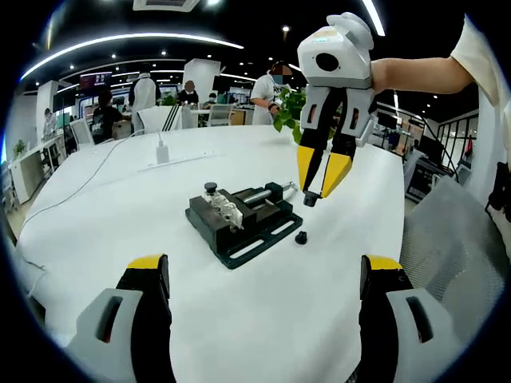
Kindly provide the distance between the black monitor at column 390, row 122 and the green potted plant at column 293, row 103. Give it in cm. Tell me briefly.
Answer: Around 480.6 centimeters.
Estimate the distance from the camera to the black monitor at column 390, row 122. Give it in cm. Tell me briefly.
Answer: Roughly 357.5 centimeters.
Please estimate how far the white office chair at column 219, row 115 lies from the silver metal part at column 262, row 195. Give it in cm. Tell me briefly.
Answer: About 306.1 centimeters.
